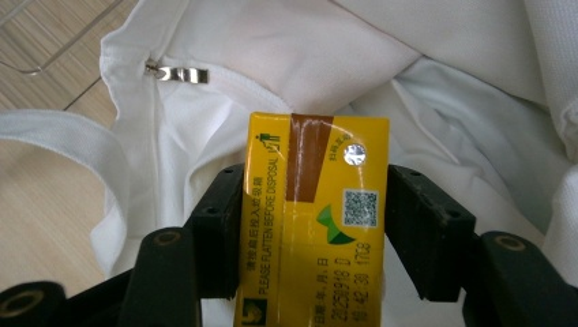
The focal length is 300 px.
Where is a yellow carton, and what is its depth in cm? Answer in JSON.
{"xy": [311, 245], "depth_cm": 7.5}
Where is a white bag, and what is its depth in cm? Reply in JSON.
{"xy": [466, 74], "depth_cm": 15.5}
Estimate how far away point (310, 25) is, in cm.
16.3
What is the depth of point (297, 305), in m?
0.074
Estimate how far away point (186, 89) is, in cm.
17.5
